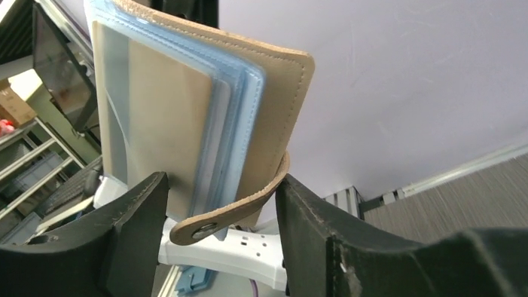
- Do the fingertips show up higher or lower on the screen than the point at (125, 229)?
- higher
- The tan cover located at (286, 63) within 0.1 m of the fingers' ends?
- yes
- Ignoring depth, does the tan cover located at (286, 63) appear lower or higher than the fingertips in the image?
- higher
